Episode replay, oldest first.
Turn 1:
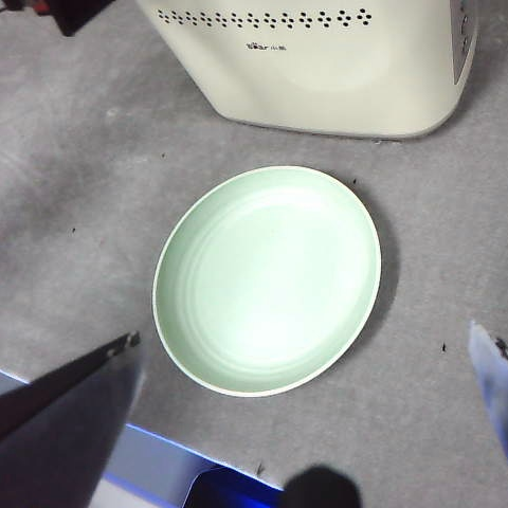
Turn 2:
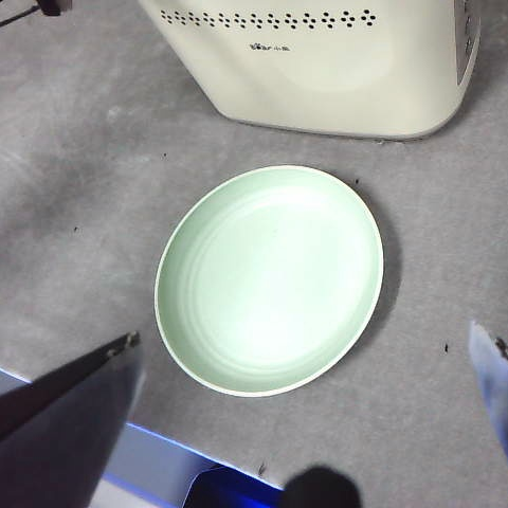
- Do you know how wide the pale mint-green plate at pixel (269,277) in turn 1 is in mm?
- That'd be about 198 mm.
